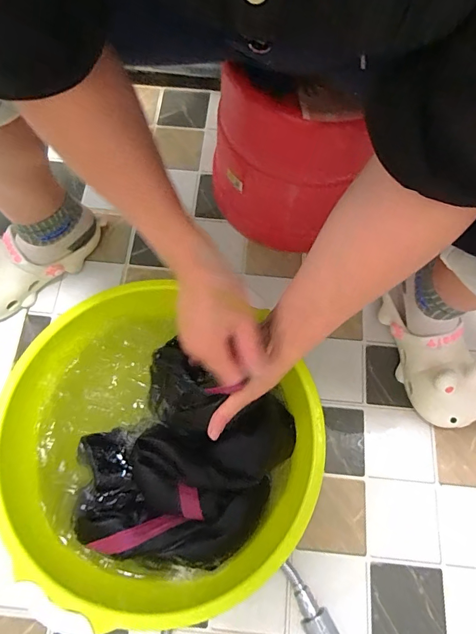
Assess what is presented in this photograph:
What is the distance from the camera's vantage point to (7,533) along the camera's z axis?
0.40m

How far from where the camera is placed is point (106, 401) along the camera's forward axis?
0.49 meters

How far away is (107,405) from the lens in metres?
0.49

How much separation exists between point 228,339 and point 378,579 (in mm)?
402

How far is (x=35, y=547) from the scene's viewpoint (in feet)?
1.32

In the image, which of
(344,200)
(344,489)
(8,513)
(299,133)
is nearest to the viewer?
(344,200)

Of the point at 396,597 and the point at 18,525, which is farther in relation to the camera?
the point at 396,597

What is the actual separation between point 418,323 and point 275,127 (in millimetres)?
328

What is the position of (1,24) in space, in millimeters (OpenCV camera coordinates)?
(-169, -209, 281)

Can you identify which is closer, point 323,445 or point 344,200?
point 344,200

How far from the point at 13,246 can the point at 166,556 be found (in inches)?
18.73

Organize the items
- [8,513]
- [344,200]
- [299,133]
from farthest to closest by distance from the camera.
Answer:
1. [299,133]
2. [8,513]
3. [344,200]

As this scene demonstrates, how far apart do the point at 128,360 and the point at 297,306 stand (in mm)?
251

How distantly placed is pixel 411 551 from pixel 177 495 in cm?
32.6

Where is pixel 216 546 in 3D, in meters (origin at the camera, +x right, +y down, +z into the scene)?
(-0.024, 0.254, 0.434)

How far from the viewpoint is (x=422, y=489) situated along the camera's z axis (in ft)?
1.78

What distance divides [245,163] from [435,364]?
1.291 feet

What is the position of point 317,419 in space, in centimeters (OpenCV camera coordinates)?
(9.0, 11.5, 44.1)

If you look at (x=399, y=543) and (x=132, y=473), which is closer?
(x=132, y=473)

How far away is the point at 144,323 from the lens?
0.54 meters

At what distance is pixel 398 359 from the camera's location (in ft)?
1.97

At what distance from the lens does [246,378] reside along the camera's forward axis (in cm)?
37.3

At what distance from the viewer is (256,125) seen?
20.14 inches
